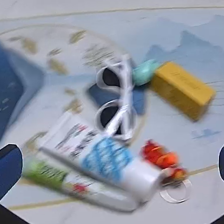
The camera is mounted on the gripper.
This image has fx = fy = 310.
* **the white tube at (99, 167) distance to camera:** 27.6 cm.
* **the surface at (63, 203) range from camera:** 27.6 cm.
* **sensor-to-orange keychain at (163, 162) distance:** 29.3 cm.
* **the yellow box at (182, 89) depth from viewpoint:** 33.8 cm.
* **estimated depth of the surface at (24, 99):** 34.7 cm.
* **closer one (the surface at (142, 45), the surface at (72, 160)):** The surface at (72, 160).
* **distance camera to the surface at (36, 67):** 38.0 cm.
